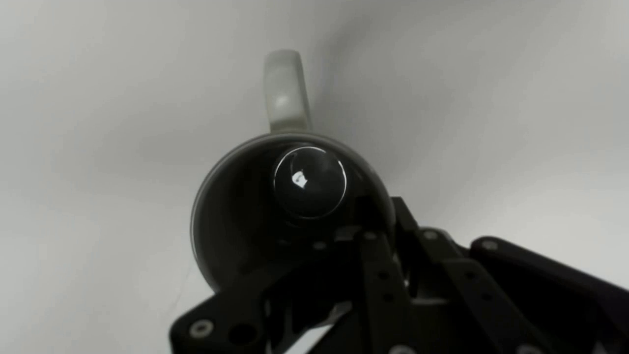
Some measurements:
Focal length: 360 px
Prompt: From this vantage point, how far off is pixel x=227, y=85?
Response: 26.2 centimetres

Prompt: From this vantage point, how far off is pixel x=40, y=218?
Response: 27.0 centimetres

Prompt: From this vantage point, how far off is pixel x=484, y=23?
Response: 25.8 centimetres

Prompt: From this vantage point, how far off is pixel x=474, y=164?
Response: 26.5 centimetres

